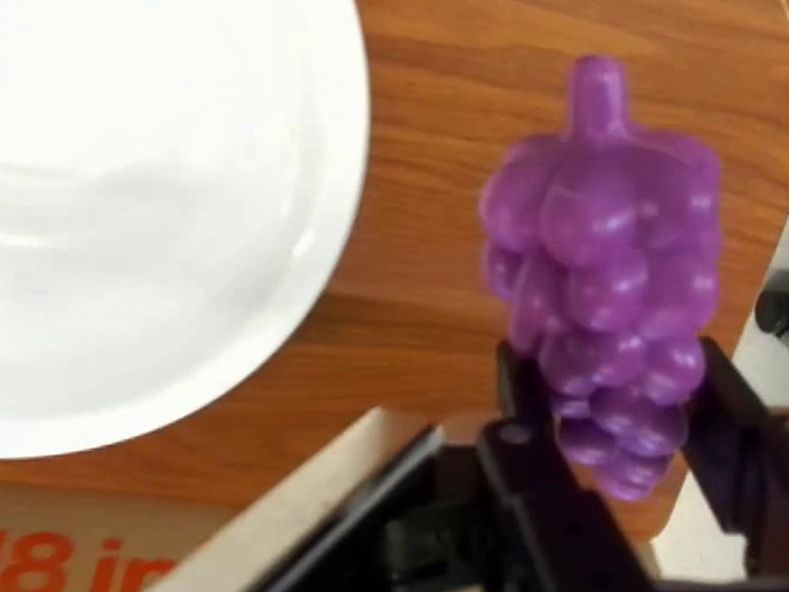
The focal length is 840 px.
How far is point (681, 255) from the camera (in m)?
0.137
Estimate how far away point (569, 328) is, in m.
0.142
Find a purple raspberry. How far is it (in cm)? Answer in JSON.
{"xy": [604, 264], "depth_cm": 13.4}
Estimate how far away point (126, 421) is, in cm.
26.0
